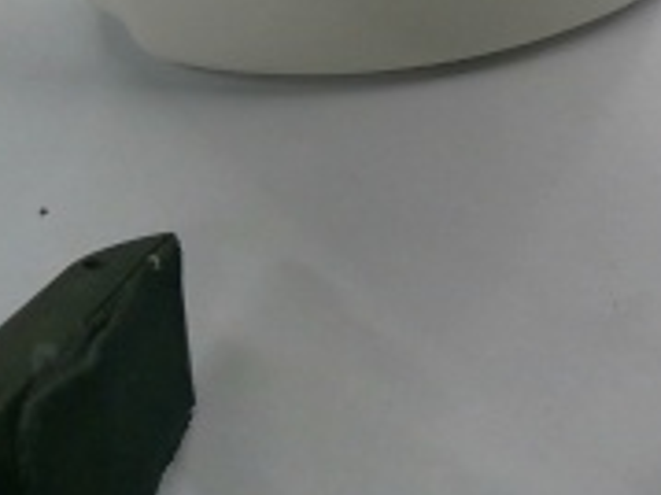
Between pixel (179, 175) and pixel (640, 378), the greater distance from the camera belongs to pixel (179, 175).
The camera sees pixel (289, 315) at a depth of 4.3 in.
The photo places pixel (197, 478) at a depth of 4.0 in.
